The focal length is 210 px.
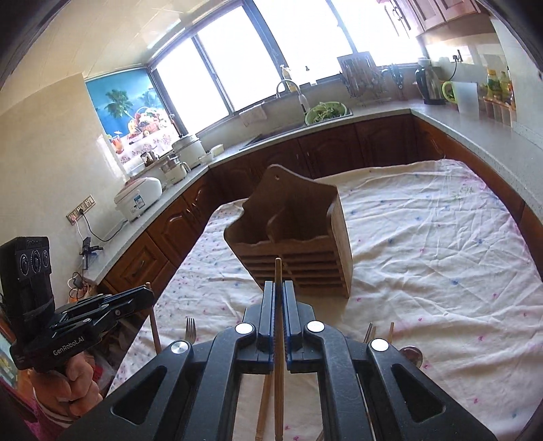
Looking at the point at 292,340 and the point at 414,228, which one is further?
the point at 414,228

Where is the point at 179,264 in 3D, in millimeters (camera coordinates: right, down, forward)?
(-580, 193, 1153)

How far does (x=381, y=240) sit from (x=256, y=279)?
0.22 meters

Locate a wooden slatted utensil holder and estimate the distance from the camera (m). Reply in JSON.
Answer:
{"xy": [292, 244], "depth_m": 0.239}

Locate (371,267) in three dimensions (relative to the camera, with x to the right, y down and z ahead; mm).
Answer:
(147, 53, 295)

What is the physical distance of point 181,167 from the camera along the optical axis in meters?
1.45

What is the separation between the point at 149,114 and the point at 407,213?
237.2cm

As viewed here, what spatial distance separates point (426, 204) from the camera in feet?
1.10

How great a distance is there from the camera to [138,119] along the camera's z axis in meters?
1.52

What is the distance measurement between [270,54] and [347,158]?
125.0 centimetres

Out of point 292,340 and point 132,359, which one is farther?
point 132,359

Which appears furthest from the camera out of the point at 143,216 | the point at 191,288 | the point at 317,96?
the point at 317,96

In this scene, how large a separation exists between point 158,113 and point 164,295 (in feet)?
7.20

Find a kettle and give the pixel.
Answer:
(429, 85)

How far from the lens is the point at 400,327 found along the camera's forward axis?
7.98 inches

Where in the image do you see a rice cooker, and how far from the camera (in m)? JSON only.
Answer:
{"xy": [137, 198], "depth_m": 1.105}

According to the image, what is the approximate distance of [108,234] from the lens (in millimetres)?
1163

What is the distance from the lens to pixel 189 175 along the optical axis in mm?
1473

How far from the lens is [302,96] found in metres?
1.32

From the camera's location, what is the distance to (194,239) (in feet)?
4.25
